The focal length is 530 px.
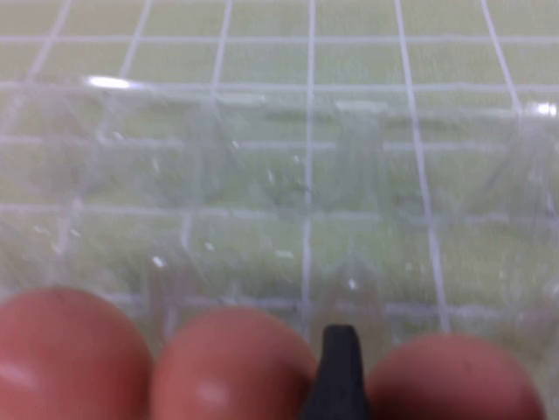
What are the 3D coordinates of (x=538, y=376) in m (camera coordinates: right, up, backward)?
(0.087, -0.052, -0.179)

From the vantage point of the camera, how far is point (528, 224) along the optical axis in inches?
8.66

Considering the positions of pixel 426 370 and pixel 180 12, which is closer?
pixel 426 370

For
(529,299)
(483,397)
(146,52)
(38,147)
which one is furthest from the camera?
(146,52)

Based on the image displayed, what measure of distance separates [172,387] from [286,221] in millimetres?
108

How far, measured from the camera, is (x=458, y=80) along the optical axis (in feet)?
0.928

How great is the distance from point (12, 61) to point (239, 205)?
17.3 cm

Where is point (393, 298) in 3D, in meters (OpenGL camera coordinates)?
(0.043, -0.029, -0.199)

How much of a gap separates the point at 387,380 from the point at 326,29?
0.245 m

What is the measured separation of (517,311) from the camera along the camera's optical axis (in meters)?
0.194

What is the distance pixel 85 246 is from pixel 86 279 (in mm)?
16

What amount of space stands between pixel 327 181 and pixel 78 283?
11.3cm

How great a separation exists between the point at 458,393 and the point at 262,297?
0.317ft

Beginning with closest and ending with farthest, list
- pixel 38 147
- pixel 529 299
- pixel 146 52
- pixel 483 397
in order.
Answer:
pixel 483 397, pixel 529 299, pixel 38 147, pixel 146 52

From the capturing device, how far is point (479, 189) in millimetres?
233

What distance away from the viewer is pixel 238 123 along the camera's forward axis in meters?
0.264

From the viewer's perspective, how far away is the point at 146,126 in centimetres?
26.4

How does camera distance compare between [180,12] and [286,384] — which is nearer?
[286,384]

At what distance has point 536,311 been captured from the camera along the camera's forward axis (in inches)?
7.63

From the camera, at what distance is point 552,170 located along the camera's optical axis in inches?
9.43

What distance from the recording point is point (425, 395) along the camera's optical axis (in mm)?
117

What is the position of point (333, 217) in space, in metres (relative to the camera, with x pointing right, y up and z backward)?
(0.023, 0.002, -0.224)

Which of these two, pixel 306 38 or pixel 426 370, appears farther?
pixel 306 38
